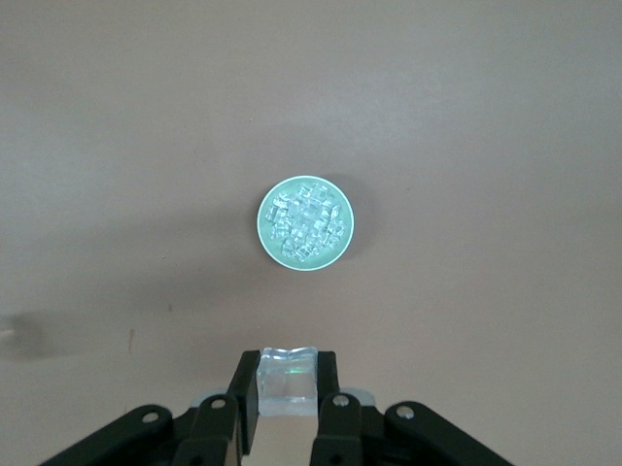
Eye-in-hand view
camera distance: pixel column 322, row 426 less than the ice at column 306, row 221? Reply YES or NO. YES.
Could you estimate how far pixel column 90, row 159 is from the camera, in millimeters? 553 millimeters.
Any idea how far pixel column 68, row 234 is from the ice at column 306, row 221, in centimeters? 37.0 centimeters.
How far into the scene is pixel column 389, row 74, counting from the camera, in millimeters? 531 millimeters.
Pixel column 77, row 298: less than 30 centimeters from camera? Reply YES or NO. NO.
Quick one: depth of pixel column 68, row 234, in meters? 0.576 meters.
